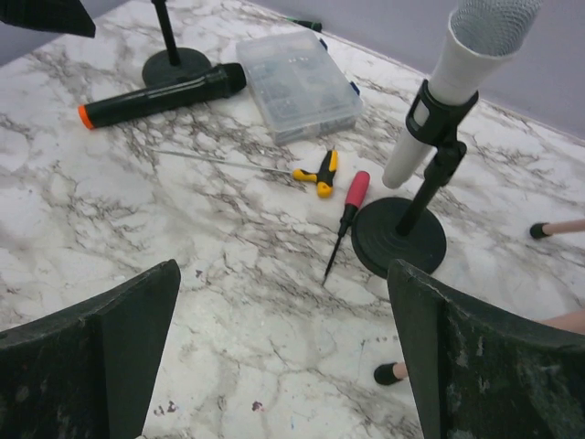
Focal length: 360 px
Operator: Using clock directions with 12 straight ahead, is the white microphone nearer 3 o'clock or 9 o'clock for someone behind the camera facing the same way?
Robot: 3 o'clock
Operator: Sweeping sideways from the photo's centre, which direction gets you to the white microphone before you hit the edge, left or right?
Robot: right
